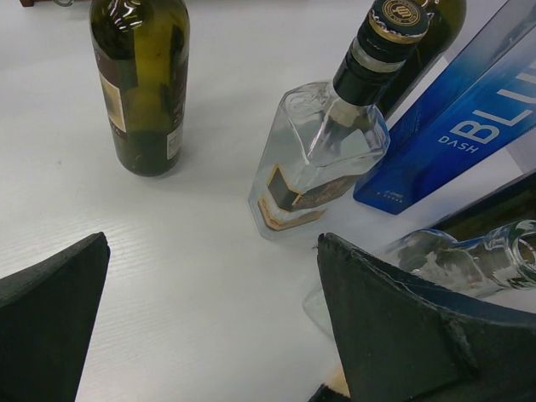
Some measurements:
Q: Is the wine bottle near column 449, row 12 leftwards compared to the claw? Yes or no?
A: no
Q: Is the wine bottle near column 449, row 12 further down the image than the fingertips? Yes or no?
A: no
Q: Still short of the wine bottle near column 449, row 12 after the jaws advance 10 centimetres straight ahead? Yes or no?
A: yes
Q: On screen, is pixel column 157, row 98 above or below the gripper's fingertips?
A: above
